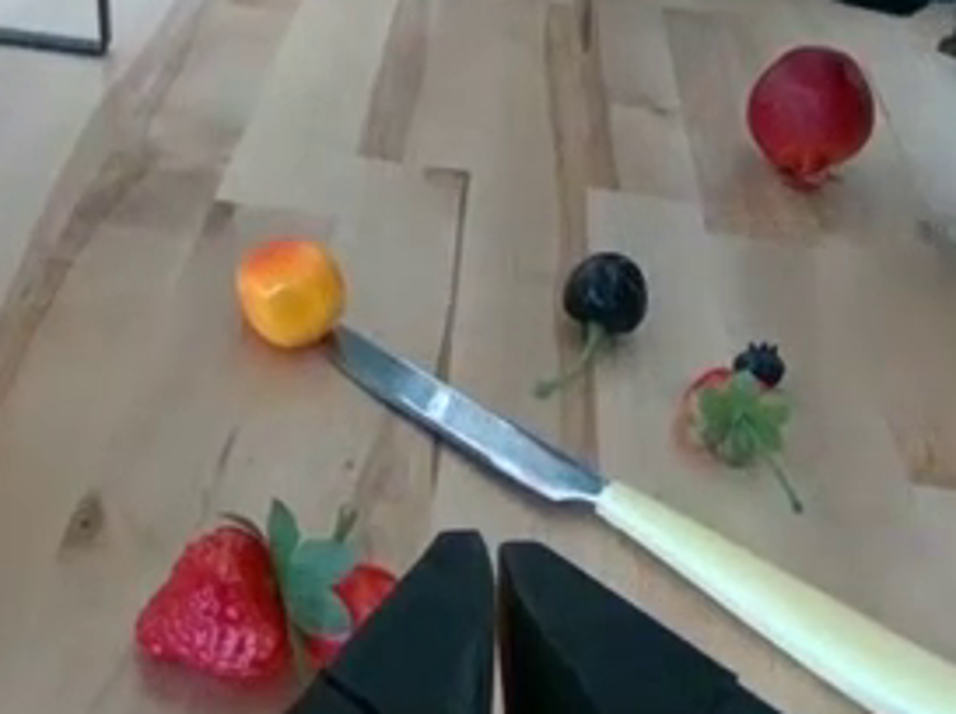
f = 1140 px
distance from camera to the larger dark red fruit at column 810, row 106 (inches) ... 16.8
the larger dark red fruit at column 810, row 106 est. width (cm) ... 4.8
